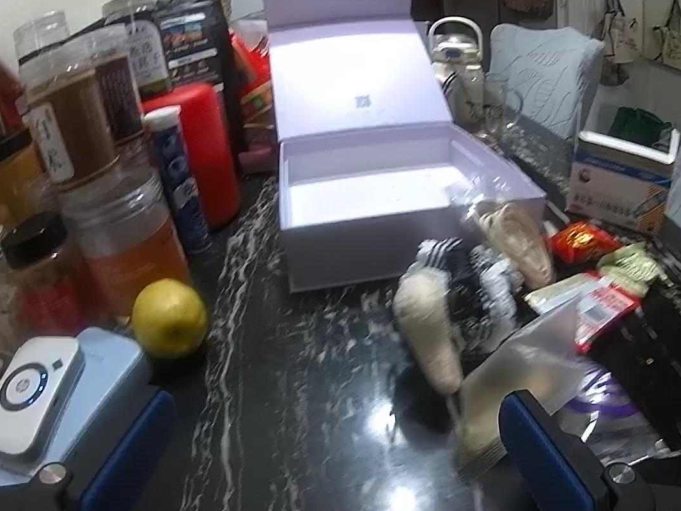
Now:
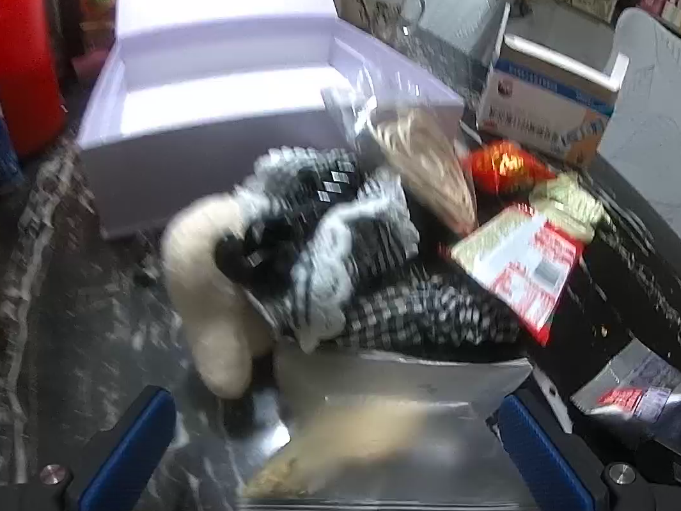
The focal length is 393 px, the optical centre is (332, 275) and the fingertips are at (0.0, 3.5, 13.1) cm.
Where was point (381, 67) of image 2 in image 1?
[486, 169]
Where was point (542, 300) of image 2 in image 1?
[586, 329]
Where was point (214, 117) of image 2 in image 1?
[376, 214]
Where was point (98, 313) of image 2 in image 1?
[291, 338]
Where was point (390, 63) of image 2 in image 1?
[493, 166]
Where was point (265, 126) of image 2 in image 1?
[408, 219]
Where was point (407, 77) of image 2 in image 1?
[504, 179]
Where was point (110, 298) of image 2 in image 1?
[301, 330]
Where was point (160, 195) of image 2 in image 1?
[338, 265]
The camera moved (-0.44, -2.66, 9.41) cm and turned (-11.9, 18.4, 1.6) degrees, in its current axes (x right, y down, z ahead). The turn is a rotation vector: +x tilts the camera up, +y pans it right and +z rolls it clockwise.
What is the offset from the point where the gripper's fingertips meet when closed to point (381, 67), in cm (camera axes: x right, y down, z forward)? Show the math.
Same point in image 1: (486, 169)
Lens distortion: too large to triangulate
Depth ≈ 29.3 cm
Right of the camera ≈ 4.0 cm
Down from the camera ≈ -17.3 cm
From the fingertips = (right, down, depth) - fingertips = (4.0, -17.3, 29.3) - (0.0, 3.5, 13.1) = (4.0, -20.8, 16.2) cm
Would the fingertips close on that exact spot? no
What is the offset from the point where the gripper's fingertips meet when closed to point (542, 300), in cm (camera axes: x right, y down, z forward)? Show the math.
Same point in image 1: (586, 329)
Lens distortion: too large to triangulate
Depth ≈ 15.2 cm
Right of the camera ≈ 9.0 cm
Down from the camera ≈ 1.1 cm
From the fingertips = (right, down, depth) - fingertips = (9.0, 1.1, 15.2) - (0.0, 3.5, 13.1) = (9.0, -2.4, 2.1) cm
Would the fingertips close on that exact spot? no
